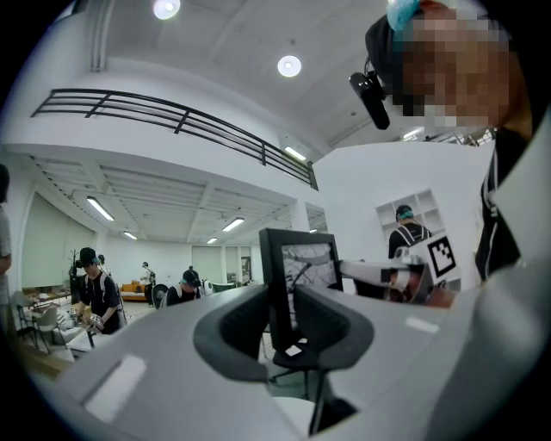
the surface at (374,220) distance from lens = 2.0m
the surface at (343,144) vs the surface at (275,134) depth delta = 1.7m
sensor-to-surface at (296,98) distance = 3.1m
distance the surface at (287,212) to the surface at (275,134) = 2.2m
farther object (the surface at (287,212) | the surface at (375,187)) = the surface at (287,212)
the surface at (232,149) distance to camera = 2.0m
